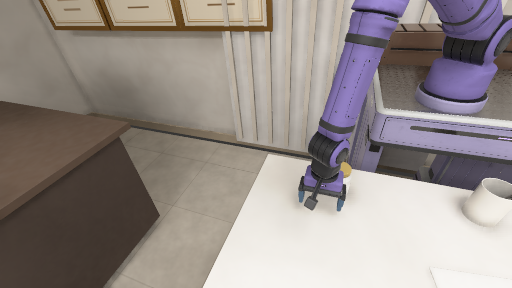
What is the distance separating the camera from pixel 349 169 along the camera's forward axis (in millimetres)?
673

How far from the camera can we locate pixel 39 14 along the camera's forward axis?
7.303 feet

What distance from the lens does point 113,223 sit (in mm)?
1223

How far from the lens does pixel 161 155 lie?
85.92 inches

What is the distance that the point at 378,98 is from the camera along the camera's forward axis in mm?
833

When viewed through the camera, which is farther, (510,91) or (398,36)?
(398,36)

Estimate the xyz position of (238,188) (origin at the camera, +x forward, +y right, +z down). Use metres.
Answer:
(1.785, -0.138, 0.350)

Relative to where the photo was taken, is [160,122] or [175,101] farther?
[160,122]

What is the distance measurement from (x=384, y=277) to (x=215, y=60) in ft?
5.870

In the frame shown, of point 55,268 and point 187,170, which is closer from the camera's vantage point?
point 55,268

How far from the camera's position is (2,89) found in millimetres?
2066

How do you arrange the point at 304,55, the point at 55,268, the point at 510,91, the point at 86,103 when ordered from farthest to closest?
the point at 86,103 → the point at 304,55 → the point at 55,268 → the point at 510,91

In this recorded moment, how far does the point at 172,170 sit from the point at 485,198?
1.944m

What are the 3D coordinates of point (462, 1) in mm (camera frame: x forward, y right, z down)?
(478, 435, -300)

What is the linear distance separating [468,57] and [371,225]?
1.826 feet

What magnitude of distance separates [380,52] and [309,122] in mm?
1335

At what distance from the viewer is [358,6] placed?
39.2cm

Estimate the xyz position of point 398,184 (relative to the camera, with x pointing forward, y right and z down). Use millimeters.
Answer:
(744, 467, 133)

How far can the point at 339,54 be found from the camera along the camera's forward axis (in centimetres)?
139.8

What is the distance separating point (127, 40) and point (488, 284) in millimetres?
2606

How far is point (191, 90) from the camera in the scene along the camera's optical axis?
2.142 meters

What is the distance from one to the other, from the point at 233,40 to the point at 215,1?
251mm

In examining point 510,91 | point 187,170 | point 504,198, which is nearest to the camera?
point 504,198
